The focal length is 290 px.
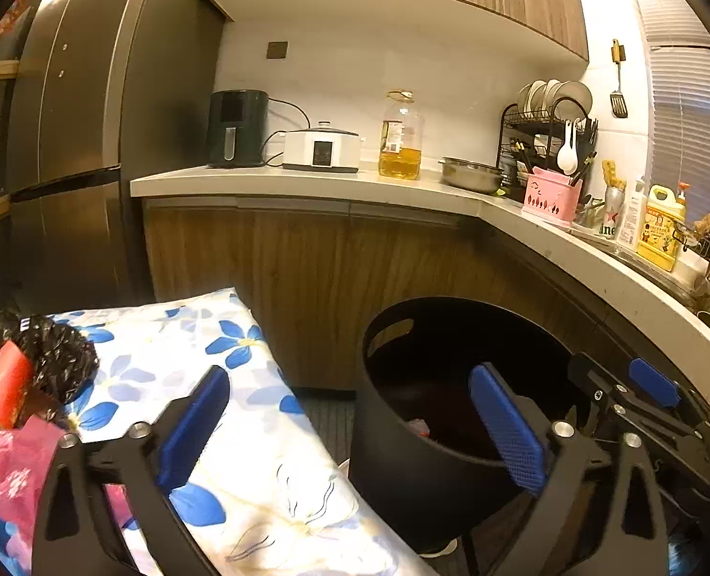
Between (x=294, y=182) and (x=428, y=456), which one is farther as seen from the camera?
(x=294, y=182)

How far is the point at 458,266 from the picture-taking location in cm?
80.1

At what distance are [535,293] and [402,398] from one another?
13.56 inches

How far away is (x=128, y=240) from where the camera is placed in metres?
0.660

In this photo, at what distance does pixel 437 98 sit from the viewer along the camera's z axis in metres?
1.065

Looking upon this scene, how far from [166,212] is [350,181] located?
1.728ft

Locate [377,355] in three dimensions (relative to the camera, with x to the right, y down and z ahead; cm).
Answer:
(2.4, 7.2, 30.7)

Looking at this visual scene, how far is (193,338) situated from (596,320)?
0.576 metres

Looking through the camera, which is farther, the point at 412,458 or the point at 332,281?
the point at 332,281

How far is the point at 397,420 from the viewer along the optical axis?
16.8 cm

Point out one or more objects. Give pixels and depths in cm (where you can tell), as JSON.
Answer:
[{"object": "pink bag", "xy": [6, 471]}, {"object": "fridge", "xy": [68, 168]}, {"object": "red cup", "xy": [4, 391]}, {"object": "floral cloth", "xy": [239, 433], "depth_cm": 22.2}, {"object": "black plastic bag", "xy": [54, 358]}, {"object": "air fryer", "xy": [236, 128], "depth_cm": 86.5}]

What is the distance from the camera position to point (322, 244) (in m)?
0.759

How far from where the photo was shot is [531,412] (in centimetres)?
7.5

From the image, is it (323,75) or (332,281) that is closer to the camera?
(332,281)

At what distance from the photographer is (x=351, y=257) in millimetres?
779

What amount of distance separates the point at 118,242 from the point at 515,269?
1.019m

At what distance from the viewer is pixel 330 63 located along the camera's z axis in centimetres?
98.0

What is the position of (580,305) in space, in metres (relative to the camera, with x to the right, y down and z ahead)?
(0.363, 0.027, 0.368)
